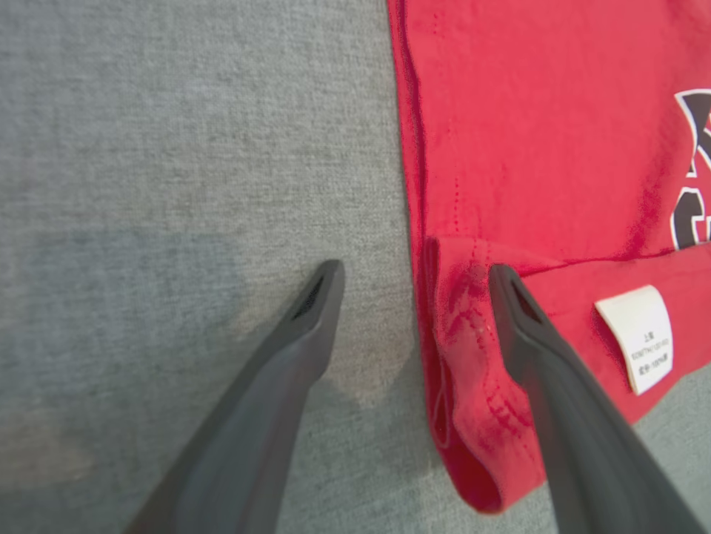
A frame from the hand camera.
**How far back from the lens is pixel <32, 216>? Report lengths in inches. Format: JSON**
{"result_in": 3.0}

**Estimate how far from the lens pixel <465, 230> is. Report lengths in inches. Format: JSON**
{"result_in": 4.3}

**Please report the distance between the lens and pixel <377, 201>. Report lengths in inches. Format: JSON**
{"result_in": 4.0}

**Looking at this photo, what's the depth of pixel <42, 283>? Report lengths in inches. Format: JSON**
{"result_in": 3.1}

